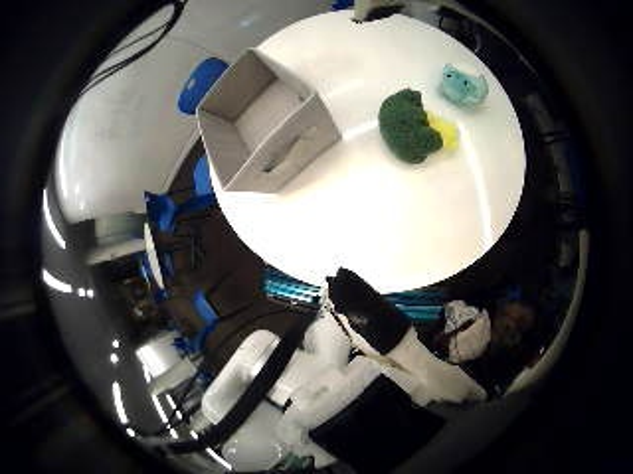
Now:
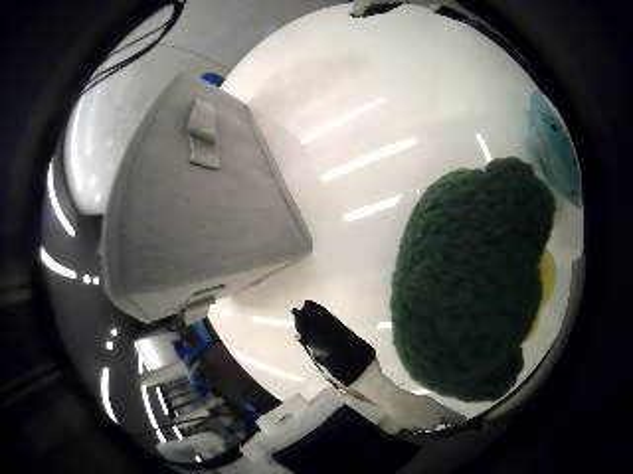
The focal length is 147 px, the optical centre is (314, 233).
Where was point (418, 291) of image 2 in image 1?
[384, 114]
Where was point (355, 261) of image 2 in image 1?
[363, 137]
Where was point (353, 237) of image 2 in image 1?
[360, 128]
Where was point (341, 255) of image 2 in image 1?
[356, 136]
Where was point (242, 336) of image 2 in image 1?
[285, 226]
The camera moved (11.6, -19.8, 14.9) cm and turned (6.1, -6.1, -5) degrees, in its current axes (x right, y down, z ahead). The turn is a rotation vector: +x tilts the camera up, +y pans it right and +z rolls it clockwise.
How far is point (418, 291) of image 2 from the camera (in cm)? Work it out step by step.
In image 1: (384, 114)
Lens distortion: too large to triangulate
Depth ≈ 5.2 cm
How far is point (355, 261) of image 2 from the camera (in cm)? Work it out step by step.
In image 1: (363, 137)
Lens distortion: too large to triangulate
Depth ≈ 13.7 cm
